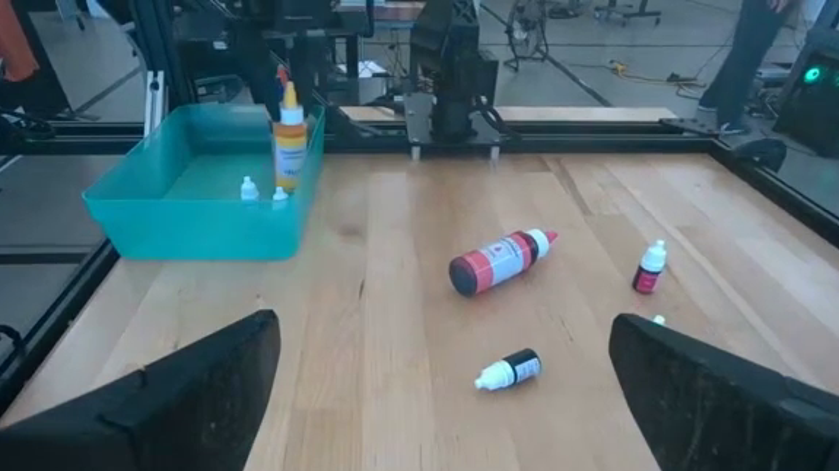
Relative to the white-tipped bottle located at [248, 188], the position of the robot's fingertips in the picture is lower.
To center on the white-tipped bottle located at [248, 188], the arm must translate left.
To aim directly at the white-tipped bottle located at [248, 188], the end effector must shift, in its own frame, down.
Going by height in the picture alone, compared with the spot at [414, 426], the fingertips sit higher.
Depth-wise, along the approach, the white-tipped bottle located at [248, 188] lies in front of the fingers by 0.37 m.
